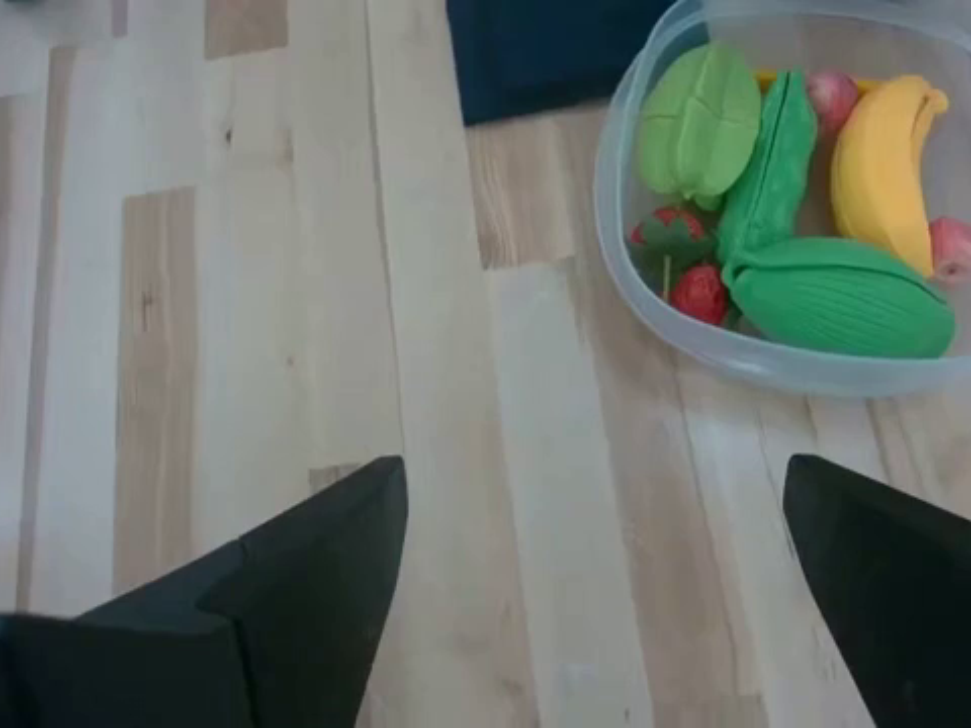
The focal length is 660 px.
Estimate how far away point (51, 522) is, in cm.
29.3
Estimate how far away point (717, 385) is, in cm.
28.9
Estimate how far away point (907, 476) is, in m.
0.274
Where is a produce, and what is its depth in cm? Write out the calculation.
Position in the image: (698, 130)
Edge pixels: (678, 192), (723, 45)
Apparent span = √((723 − 678)² + (192 − 45)²) = 154 px
Real span ≈ 6.8 cm
Depth = focal length × real span ÷ apparent span = 660 × 6.8 ÷ 154 = 29.1 cm
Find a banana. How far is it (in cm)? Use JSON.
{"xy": [878, 199], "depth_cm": 26.7}
